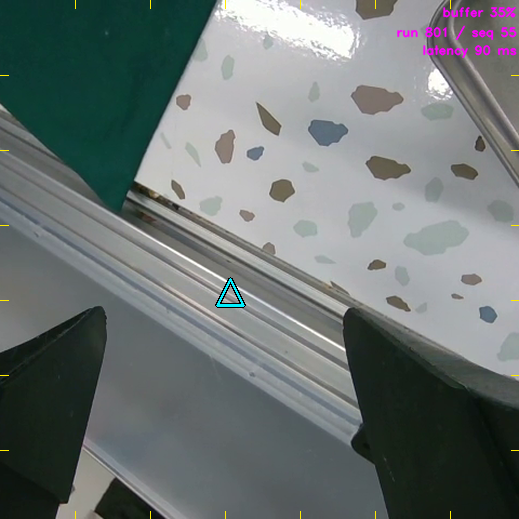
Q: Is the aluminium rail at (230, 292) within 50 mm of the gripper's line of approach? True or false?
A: false
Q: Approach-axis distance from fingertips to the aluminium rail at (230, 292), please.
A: approx. 96 mm
